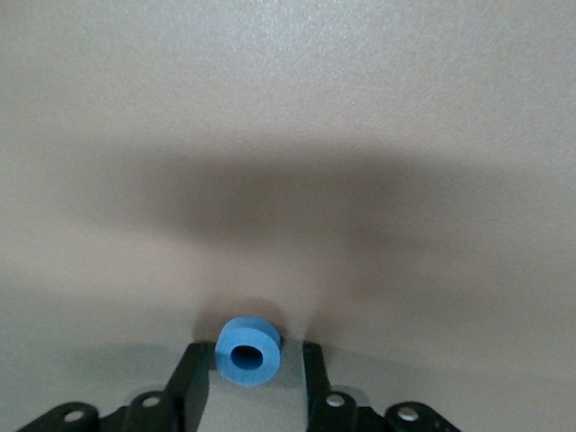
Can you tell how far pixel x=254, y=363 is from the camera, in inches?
6.1in
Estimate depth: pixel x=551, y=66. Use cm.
12.4cm
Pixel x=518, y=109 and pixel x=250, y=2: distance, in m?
0.088m
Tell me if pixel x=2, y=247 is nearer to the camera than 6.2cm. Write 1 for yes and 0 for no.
0
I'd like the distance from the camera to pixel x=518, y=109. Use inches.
5.0in
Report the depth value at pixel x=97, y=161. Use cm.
13.6cm
